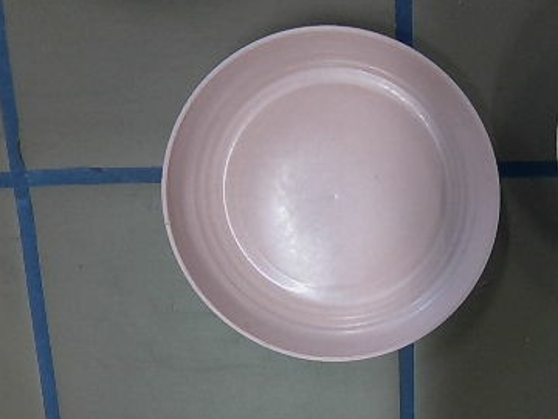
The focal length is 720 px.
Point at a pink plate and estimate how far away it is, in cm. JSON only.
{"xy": [330, 188], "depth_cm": 44.8}
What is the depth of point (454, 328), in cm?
47.3
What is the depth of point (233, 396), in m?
0.49
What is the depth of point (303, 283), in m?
0.46
